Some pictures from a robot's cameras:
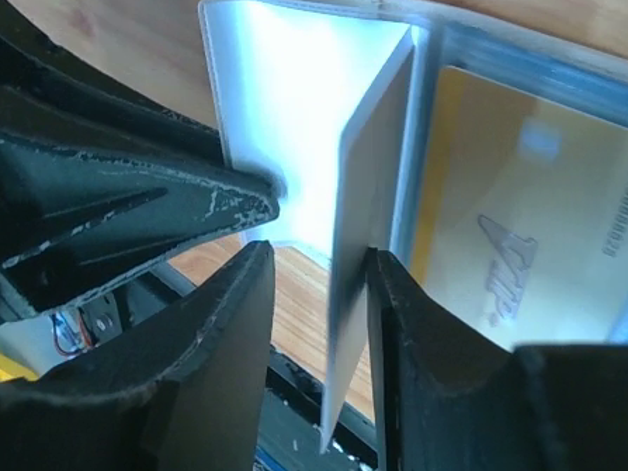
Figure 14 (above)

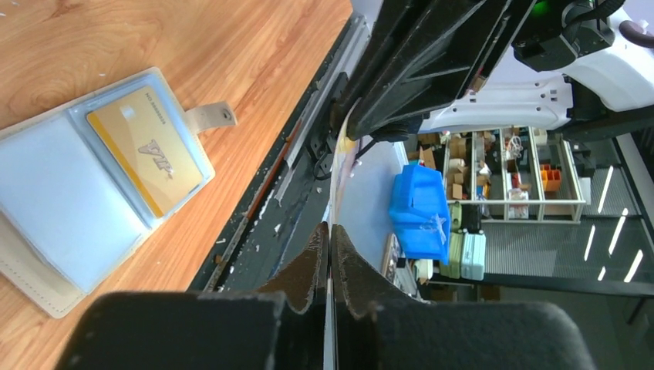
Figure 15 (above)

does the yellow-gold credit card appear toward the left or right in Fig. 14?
Right

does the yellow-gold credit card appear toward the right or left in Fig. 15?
Left

